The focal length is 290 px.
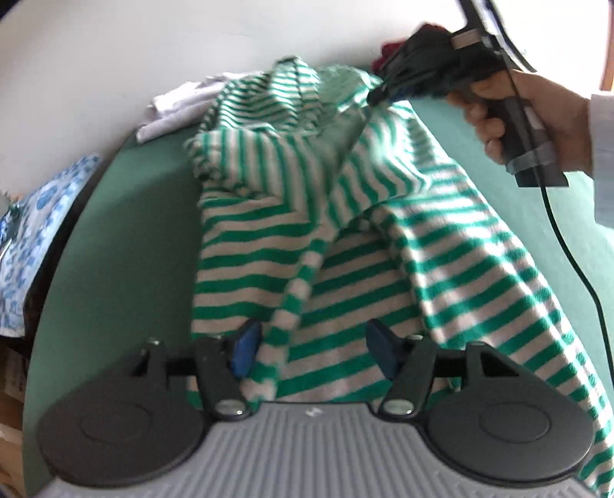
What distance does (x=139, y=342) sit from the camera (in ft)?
0.56

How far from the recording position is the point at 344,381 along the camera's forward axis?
0.14 metres

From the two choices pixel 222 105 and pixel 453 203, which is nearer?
pixel 453 203

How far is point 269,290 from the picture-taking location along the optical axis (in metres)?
0.18

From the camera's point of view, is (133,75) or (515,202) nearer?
(515,202)

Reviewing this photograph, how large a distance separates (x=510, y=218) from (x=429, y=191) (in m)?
0.08

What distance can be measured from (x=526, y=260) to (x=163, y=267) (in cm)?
28.7

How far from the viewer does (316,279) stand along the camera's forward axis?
0.19 metres

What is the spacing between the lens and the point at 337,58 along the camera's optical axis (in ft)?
1.76

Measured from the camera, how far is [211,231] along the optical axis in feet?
0.70

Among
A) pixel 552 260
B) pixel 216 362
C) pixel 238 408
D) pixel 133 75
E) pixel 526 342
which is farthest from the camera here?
pixel 133 75

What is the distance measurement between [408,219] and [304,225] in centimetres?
7.5

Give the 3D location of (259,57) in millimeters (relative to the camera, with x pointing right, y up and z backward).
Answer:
(-126, 430, -500)

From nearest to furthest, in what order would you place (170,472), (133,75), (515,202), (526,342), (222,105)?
1. (170,472)
2. (526,342)
3. (515,202)
4. (222,105)
5. (133,75)

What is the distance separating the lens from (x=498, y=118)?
16.0 centimetres

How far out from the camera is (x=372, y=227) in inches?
8.15

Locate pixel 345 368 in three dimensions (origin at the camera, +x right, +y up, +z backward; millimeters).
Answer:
(16, -62, -147)

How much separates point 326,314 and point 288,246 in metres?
0.06

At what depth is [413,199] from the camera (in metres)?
0.21

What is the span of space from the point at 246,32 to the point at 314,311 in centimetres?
59.6

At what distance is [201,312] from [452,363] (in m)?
0.16

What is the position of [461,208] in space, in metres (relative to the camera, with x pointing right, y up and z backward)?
(0.114, 0.038, -0.204)
